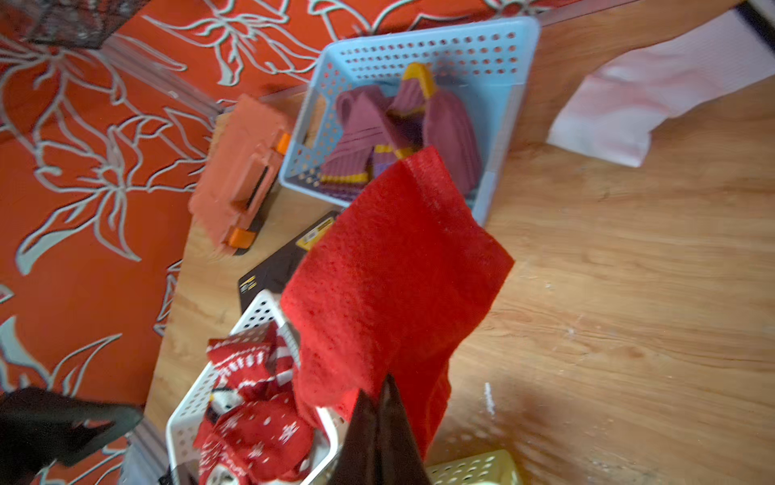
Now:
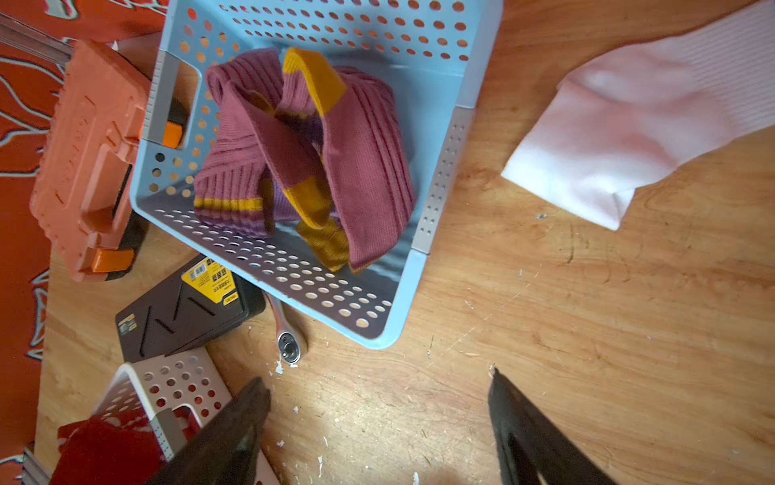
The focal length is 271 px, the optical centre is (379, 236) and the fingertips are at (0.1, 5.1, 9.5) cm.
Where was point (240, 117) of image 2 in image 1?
[365, 115]
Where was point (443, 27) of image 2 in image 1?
[500, 50]
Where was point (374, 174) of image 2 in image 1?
[454, 143]
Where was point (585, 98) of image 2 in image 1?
[603, 82]
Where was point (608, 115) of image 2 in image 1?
[621, 90]
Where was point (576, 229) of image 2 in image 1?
[609, 174]
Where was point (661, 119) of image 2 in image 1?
[661, 89]
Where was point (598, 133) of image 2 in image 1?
[614, 100]
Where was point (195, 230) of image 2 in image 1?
[325, 192]
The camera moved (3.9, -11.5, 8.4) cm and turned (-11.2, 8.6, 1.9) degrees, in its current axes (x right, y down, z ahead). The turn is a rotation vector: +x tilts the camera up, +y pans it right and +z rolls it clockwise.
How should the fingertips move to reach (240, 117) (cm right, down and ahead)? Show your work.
In image 1: (365, 115)
Lens distortion: small, but non-square pixels can throw off triangulation
Estimated depth ≈ 22.2 cm
Right of the camera ≈ -11.3 cm
Down from the camera ≈ -9.1 cm
Offset = (right, down, depth) - fingertips = (-11.3, -9.1, 22.2) - (0.1, 5.1, 9.5) = (-11.4, -14.2, 12.7) cm
Would the fingertips close on that exact spot? no
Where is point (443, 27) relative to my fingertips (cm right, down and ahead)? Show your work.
In image 1: (500, 50)
Lens distortion: small, but non-square pixels can throw off triangulation
Estimated depth ≈ 18.7 cm
Right of the camera ≈ 4.4 cm
Down from the camera ≈ -13.4 cm
Offset = (right, down, depth) - fingertips = (4.4, -13.4, 18.7) - (0.1, 5.1, 9.5) = (4.3, -18.5, 9.2) cm
Would the fingertips close on that exact spot? no
